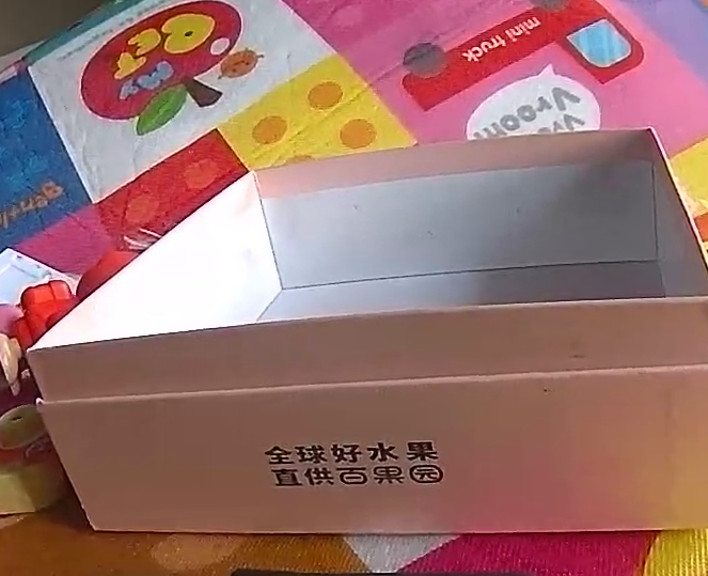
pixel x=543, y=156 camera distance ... 0.354 m
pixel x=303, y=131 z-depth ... 0.516 m
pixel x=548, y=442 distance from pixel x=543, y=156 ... 0.195 m
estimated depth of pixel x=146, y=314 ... 0.292 m
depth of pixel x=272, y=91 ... 0.537 m
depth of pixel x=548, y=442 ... 0.191 m
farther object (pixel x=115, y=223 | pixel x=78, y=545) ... pixel x=115, y=223
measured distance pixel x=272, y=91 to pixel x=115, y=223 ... 0.137 m
